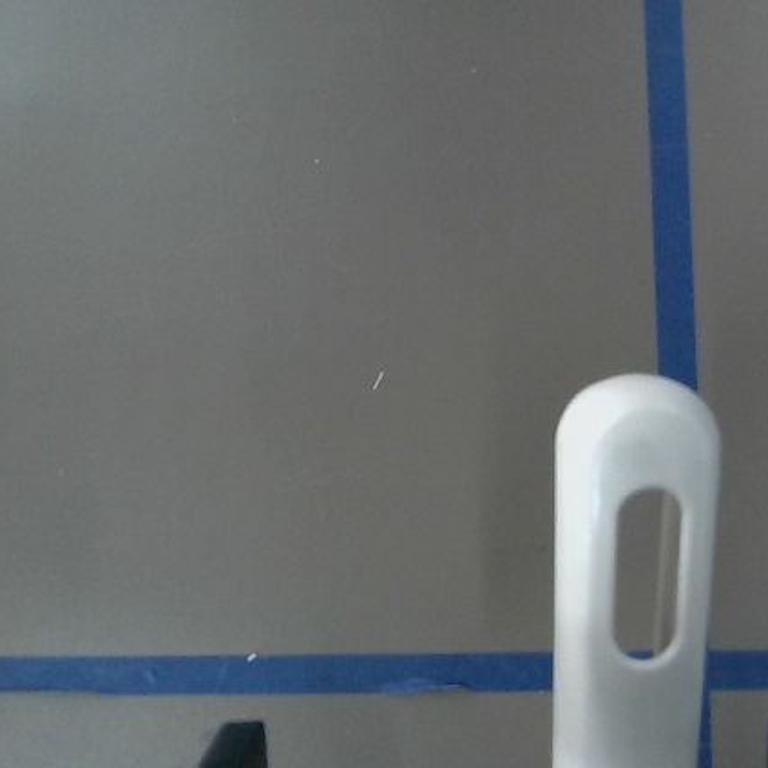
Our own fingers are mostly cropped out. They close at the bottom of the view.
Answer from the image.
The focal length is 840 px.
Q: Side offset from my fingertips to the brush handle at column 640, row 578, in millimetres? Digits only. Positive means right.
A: +35
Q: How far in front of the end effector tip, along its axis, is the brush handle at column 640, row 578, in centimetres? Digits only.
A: 5.2
